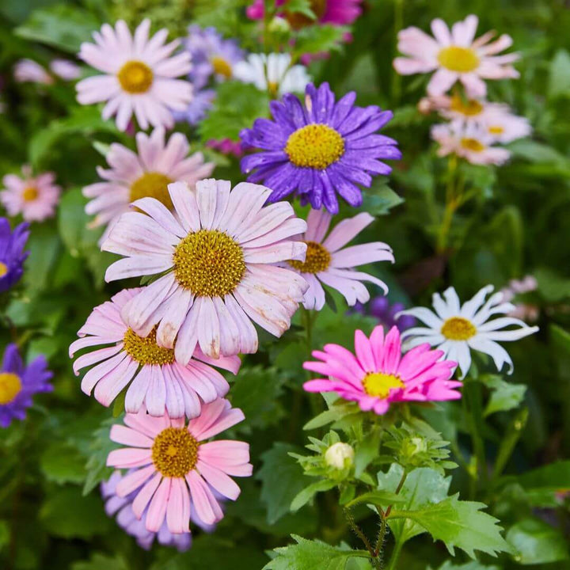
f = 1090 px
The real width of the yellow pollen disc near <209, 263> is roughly 2.2 centimetres.
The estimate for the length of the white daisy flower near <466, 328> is 5.1 centimetres.
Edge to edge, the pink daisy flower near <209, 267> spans 6.1 centimetres.
